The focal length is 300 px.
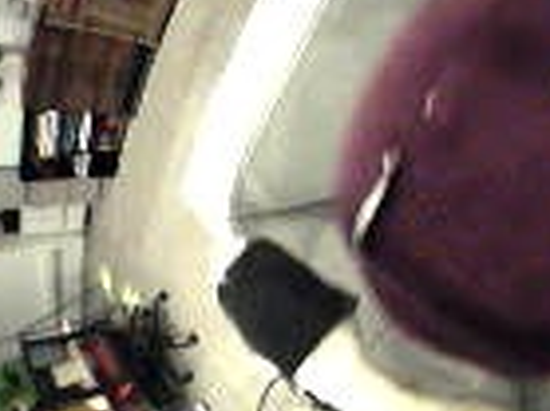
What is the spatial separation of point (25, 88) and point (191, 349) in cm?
205.1

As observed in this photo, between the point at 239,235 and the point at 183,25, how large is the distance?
1973mm

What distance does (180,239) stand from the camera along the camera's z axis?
74.33 inches

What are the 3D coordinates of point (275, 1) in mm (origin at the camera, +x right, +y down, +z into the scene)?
(-2, -249, 317)

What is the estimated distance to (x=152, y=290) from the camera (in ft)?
7.29

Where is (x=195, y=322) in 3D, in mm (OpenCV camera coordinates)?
(-529, 783, 1903)

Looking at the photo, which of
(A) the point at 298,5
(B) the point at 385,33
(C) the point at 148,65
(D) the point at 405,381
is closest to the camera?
(D) the point at 405,381

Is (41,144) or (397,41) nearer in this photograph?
(397,41)

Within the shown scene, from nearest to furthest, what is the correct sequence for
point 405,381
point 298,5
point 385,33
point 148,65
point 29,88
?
1. point 405,381
2. point 385,33
3. point 298,5
4. point 29,88
5. point 148,65

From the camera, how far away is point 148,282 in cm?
225.6

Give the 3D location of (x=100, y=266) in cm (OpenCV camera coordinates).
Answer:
(-187.8, 68.0, 294.4)

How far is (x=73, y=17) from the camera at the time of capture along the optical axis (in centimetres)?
131.3

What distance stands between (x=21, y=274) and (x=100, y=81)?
7.641ft

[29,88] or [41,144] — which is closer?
[29,88]

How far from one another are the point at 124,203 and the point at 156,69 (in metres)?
1.14

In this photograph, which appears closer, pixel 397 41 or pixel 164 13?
pixel 397 41

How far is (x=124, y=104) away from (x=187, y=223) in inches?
41.02

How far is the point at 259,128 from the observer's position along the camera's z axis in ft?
0.52

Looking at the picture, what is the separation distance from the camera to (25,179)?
6.034ft

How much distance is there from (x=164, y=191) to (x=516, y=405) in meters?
2.04

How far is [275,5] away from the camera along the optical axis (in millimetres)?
318

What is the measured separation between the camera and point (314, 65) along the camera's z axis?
5.94 inches

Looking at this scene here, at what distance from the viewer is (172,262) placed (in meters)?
1.99
